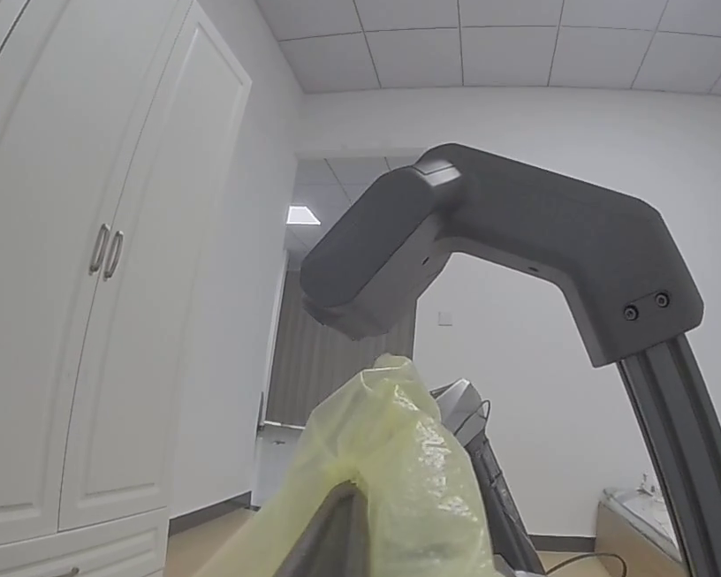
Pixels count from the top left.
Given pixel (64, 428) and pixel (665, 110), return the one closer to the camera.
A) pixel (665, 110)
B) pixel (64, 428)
B
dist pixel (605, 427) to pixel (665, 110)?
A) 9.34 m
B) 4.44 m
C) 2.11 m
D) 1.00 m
C
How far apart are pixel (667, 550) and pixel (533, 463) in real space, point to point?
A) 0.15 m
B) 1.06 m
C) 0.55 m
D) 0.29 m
B
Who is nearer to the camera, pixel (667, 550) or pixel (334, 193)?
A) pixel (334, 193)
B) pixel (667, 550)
B
